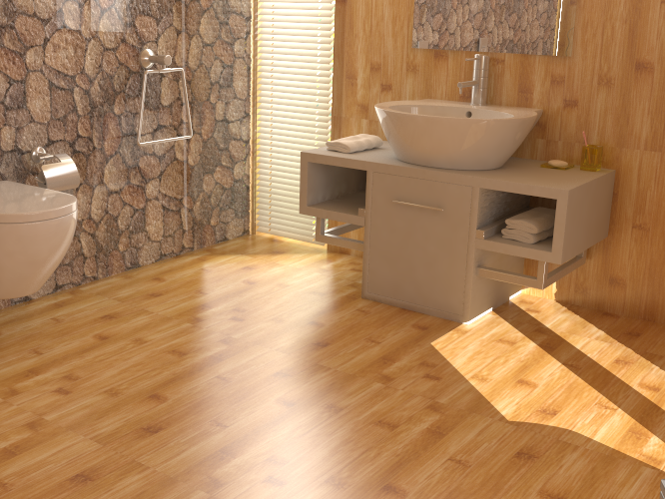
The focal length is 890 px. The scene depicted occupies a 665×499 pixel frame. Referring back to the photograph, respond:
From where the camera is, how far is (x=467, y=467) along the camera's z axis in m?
2.36

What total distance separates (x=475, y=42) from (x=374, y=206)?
2.66 ft

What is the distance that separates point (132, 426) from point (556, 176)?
5.86 ft

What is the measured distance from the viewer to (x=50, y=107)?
3.35 meters

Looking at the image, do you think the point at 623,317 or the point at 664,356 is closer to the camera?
the point at 664,356

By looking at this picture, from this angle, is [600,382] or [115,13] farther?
[115,13]

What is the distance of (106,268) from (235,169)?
35.6 inches

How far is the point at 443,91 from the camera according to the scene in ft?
12.5

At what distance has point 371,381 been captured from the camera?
9.39 ft

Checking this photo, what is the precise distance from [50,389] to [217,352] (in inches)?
23.2

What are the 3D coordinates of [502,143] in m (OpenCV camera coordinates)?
(0.63, -0.39, 3.31)

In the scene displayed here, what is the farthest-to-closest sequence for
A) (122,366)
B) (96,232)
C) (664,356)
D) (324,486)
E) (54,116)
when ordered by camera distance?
1. (96,232)
2. (54,116)
3. (664,356)
4. (122,366)
5. (324,486)

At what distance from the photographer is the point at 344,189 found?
12.9 ft

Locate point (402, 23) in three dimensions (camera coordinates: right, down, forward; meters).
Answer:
(0.30, -0.98, 3.84)

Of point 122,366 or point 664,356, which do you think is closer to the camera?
point 122,366

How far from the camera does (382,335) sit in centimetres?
325

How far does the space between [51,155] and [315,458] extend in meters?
1.67

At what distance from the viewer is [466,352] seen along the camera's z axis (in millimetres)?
3131

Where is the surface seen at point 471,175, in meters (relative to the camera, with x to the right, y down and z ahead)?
(0.51, -0.27, 3.28)

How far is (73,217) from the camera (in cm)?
293

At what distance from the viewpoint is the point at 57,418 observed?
8.28 feet

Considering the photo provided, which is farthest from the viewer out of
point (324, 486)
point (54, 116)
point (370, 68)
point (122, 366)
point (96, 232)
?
point (370, 68)

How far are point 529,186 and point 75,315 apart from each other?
5.73ft
